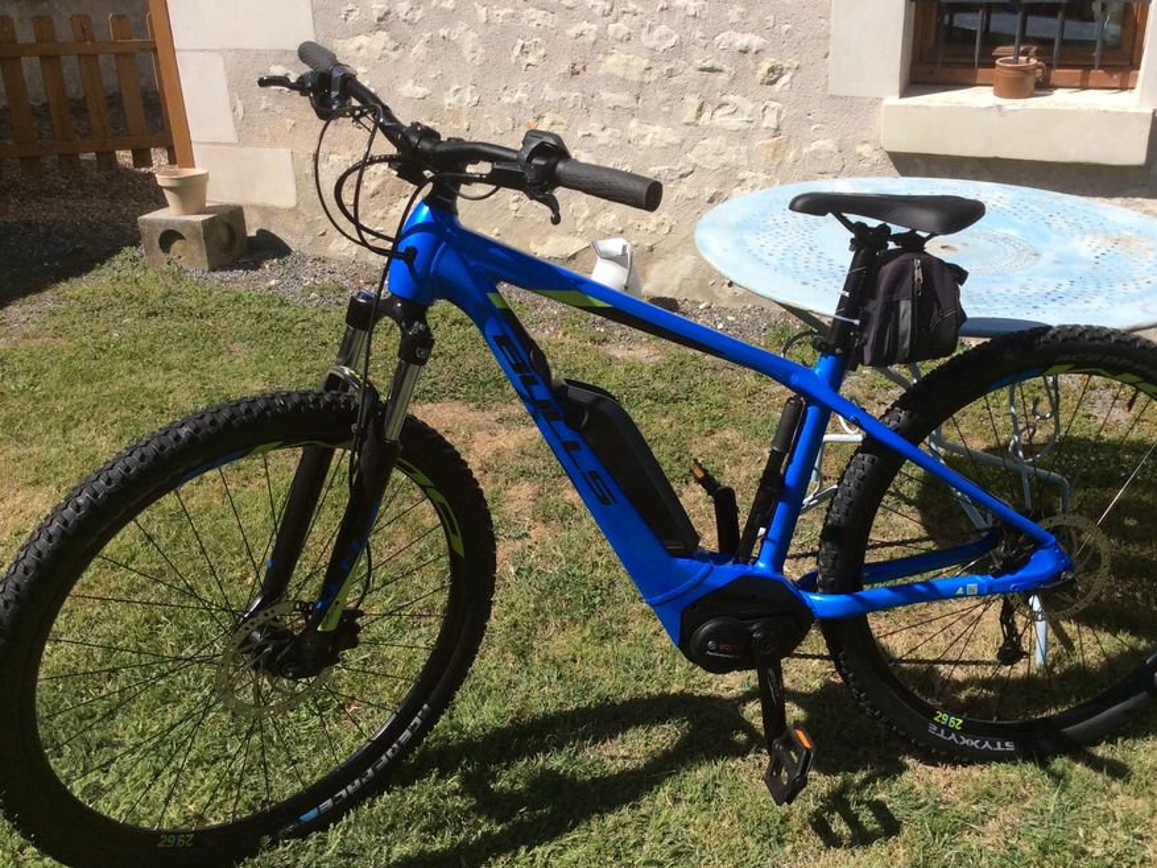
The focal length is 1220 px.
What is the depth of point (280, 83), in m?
1.602
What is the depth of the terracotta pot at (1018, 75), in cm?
384.3
